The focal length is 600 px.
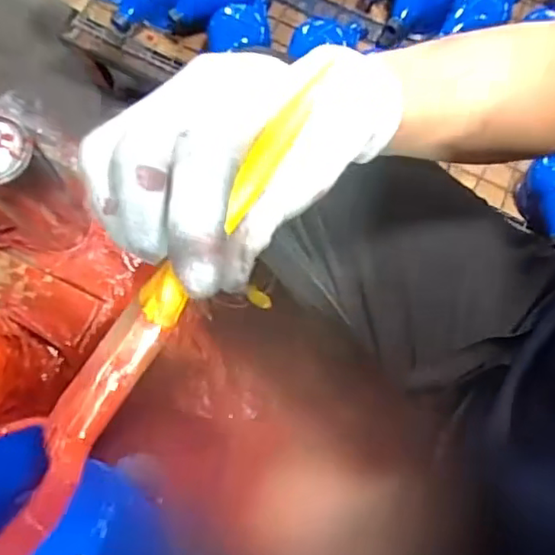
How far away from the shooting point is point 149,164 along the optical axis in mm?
222

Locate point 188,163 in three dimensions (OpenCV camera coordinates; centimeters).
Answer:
(-3.0, -3.9, 22.2)

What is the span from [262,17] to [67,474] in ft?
2.364

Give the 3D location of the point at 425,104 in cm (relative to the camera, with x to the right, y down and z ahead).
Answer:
(8.1, -9.1, 32.1)

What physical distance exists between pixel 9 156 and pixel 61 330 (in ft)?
0.588

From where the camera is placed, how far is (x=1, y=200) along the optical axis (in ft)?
1.890

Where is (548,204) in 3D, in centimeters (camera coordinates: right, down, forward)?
(34.7, -9.0, 73.8)

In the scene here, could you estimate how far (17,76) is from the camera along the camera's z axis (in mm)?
1028

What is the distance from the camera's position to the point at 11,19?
106.3 cm

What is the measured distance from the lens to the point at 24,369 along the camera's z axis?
57.3 cm

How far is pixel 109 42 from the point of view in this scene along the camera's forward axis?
88.9 cm

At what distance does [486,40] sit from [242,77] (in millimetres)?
186

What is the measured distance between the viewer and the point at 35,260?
0.670 metres

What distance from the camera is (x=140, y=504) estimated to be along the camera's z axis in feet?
0.878

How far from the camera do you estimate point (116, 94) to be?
3.330 feet
